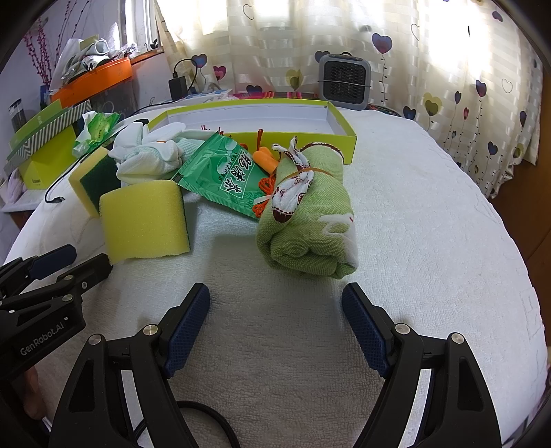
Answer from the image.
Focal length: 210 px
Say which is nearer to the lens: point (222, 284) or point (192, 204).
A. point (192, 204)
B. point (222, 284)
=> B
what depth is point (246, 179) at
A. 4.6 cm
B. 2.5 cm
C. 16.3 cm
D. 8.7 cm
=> C
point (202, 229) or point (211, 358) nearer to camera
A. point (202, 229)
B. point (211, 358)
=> B
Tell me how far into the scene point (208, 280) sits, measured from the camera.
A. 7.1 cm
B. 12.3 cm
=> B
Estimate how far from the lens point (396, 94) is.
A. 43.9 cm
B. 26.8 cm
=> A
